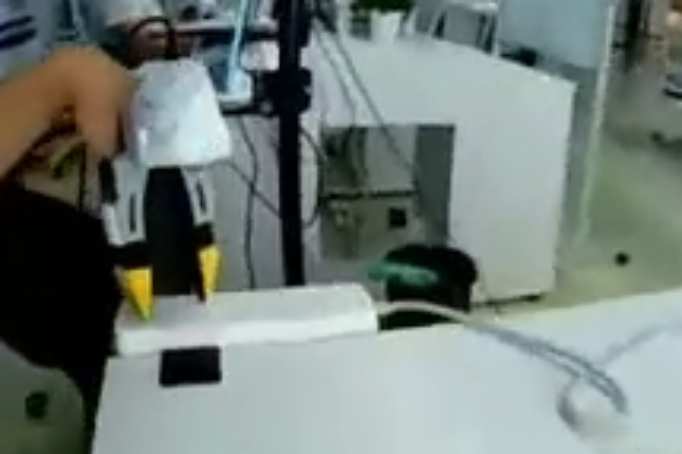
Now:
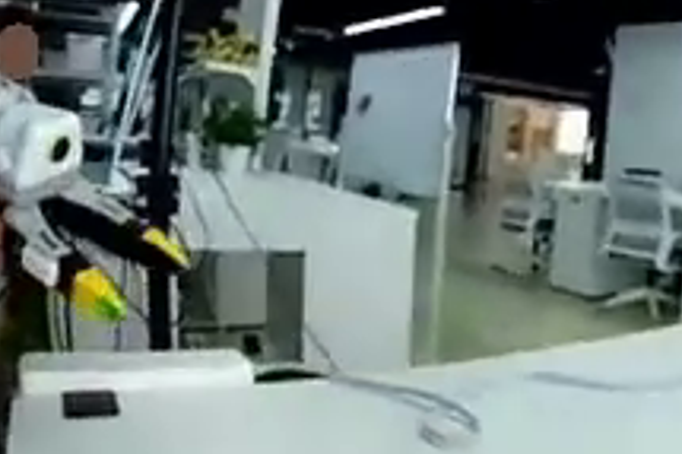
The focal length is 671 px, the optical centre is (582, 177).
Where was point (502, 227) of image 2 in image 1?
[663, 92]
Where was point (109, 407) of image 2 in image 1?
[211, 371]
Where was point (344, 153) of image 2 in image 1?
[501, 14]
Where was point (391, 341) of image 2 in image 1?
[540, 224]
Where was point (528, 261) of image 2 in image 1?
out of view
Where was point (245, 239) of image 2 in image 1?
[392, 117]
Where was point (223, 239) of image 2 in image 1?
[370, 116]
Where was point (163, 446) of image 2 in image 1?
[269, 410]
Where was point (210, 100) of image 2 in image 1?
out of view
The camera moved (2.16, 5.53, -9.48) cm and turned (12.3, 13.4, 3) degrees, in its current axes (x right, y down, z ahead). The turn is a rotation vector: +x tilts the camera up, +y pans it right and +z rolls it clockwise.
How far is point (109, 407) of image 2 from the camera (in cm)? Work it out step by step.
In image 1: (211, 371)
Lens distortion: too large to triangulate
Depth: about 40.7 cm
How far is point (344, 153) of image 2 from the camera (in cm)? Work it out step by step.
In image 1: (501, 14)
Lens distortion: too large to triangulate
Depth: about 305.0 cm
